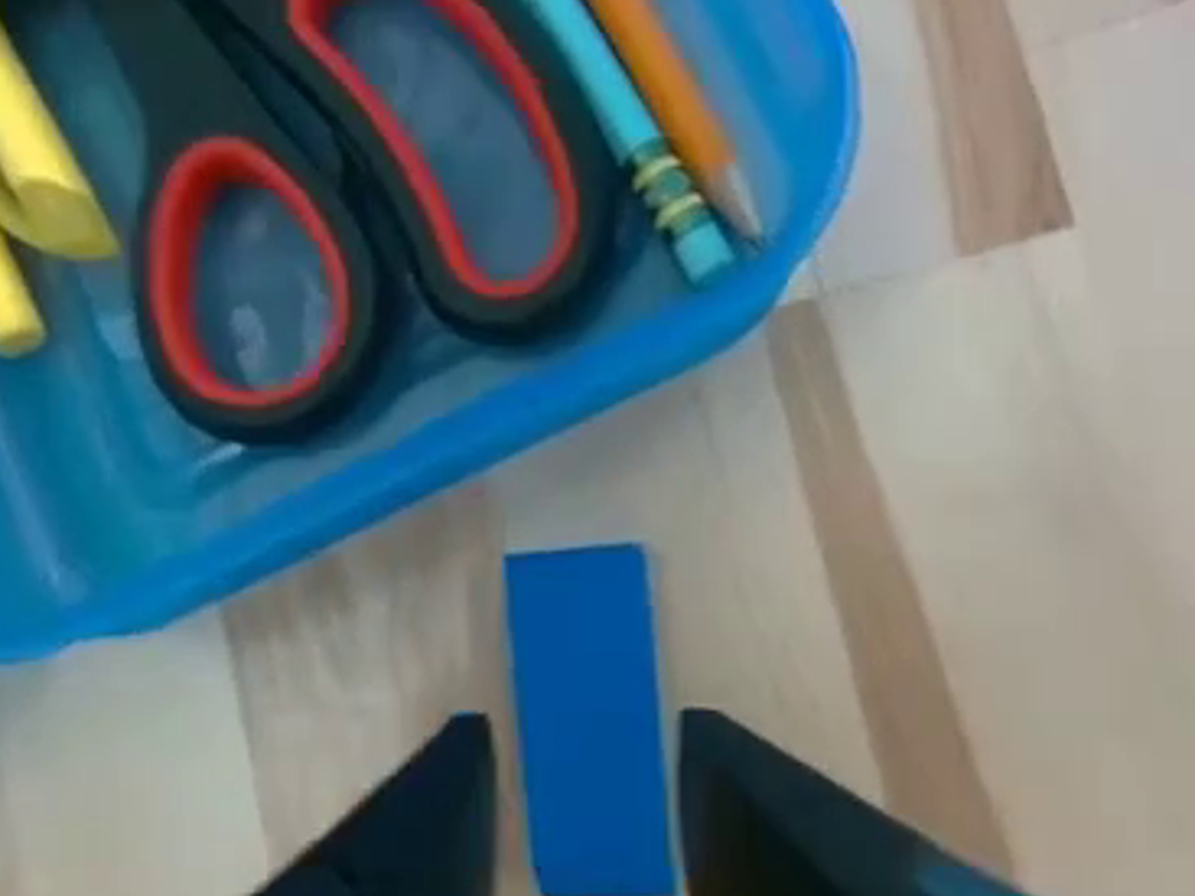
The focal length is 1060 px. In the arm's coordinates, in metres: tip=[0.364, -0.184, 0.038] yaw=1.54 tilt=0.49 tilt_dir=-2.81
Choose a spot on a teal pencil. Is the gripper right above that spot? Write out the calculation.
Teal pencil: at (665, 190)
Spot straight below the gripper: (605, 747)
Error right in the image ≈ 0.009 m
Error up in the image ≈ 0.072 m
Image right, in the arm's axes = (cos(yaw), sin(yaw)) = (cos(1.54), sin(1.54)) = (0.031, 1.000)
Image up, in the arm's axes = (-sin(yaw), cos(yaw)) = (-1.000, 0.031)
Move = error right × image right + error up × image up = 0.009 × (0.031, 1.000) + 0.072 × (-1.000, 0.031) = (-0.072, 0.011) m
New position = tip + move = (0.364, -0.184) + (-0.072, 0.011) = (0.292, -0.173) m
Length of the move = √((-0.072)² + 0.011²) = 0.073 m
Lined up (within 0.02 m)? 0.073 ≥ 0.02, so no
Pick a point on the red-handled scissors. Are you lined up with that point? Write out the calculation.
Red-handled scissors: at (226, 148)
Spot straight below the gripper: (605, 747)
Error right in the image ≈ -0.053 m
Error up in the image ≈ 0.083 m
Image right, in the arm's axes = (cos(yaw), sin(yaw)) = (cos(1.54), sin(1.54)) = (0.031, 1.000)
Image up, in the arm's axes = (-sin(yaw), cos(yaw)) = (-1.000, 0.031)
Move = error right × image right + error up × image up = -0.053 × (0.031, 1.000) + 0.083 × (-1.000, 0.031) = (-0.085, -0.050) m
New position = tip + move = (0.364, -0.184) + (-0.085, -0.050) = (0.279, -0.234) m
Length of the move = √((-0.085)² + (-0.050)²) = 0.099 m
Lined up (within 0.02 m)? 0.099 ≥ 0.02, so no
